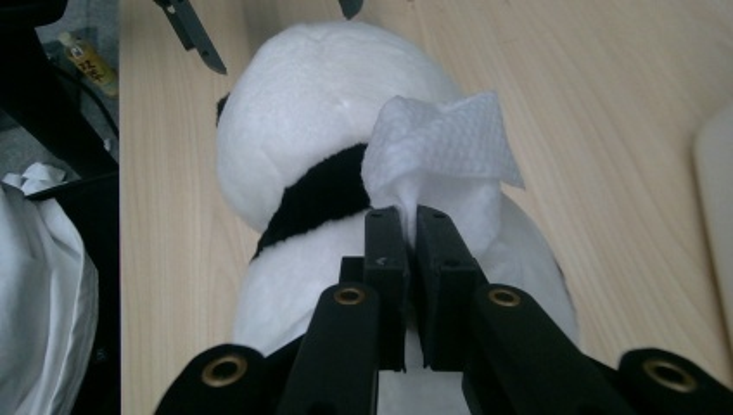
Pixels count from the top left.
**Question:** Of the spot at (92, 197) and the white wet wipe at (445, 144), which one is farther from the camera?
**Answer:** the spot at (92, 197)

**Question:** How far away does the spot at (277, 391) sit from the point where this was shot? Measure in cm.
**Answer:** 5.9 centimetres

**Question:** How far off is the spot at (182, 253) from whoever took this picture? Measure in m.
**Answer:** 0.257 metres

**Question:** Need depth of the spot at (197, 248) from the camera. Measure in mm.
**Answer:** 258 millimetres

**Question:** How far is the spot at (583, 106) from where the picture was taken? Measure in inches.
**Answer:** 11.3 inches

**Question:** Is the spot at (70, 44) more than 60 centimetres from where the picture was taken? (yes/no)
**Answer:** yes

